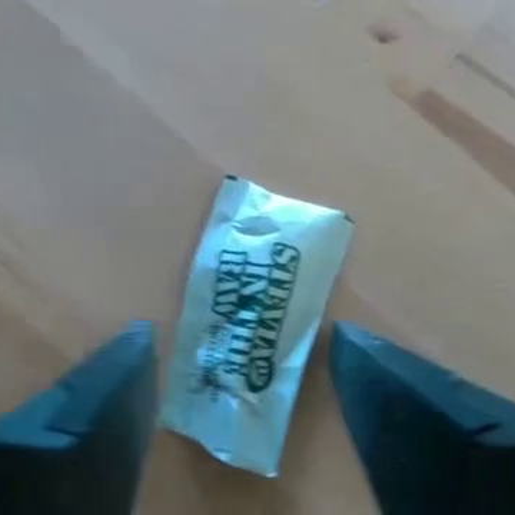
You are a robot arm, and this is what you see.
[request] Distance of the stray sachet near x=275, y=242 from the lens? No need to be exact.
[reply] ~9 centimetres
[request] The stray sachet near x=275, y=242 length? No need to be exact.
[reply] ~5 centimetres
